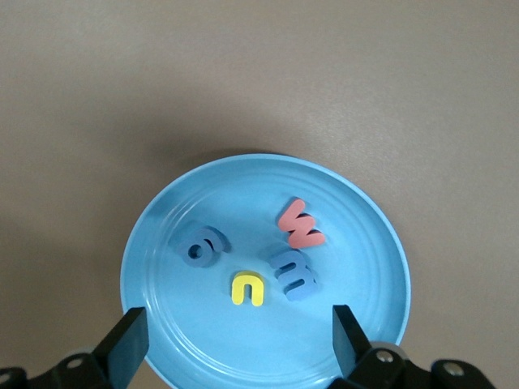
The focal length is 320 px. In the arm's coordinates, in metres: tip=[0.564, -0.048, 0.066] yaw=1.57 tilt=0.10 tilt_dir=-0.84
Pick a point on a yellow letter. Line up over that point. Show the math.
Yellow letter: at (244, 279)
Where the gripper would land: (252, 261)
Error right in the picture ≈ -0.005 m
Error up in the picture ≈ -0.011 m
Picture right, in the arm's axes = (cos(yaw), sin(yaw)) = (cos(1.57), sin(1.57)) = (0.001, 1.000)
Picture up, in the arm's axes = (-sin(yaw), cos(yaw)) = (-1.000, 0.001)
Move = error right * picture right + error up * picture up = -0.005 * (0.001, 1.000) + (-0.011) * (-1.000, 0.001) = (0.011, -0.005) m
New position = tip + move = (0.564, -0.048) + (0.011, -0.005) = (0.575, -0.053) m
Length of the move = sqrt(0.011^2 + (-0.005)^2) = 0.012 m
Lined up before moving (within 0.02 m)? 0.012 < 0.02, so yes
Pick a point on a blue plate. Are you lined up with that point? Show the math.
Blue plate: at (209, 342)
Where the gripper would land: (252, 261)
Error right in the picture ≈ -0.033 m
Error up in the picture ≈ -0.065 m
Picture right, in the arm's axes = (cos(yaw), sin(yaw)) = (cos(1.57), sin(1.57)) = (0.001, 1.000)
Picture up, in the arm's axes = (-sin(yaw), cos(yaw)) = (-1.000, 0.001)
Move = error right * picture right + error up * picture up = -0.033 * (0.001, 1.000) + (-0.065) * (-1.000, 0.001) = (0.065, -0.033) m
New position = tip + move = (0.564, -0.048) + (0.065, -0.033) = (0.629, -0.081) m
Length of the move = sqrt(0.065^2 + (-0.033)^2) = 0.073 m
Lined up (within 0.02 m)? 0.073 >= 0.02, so no
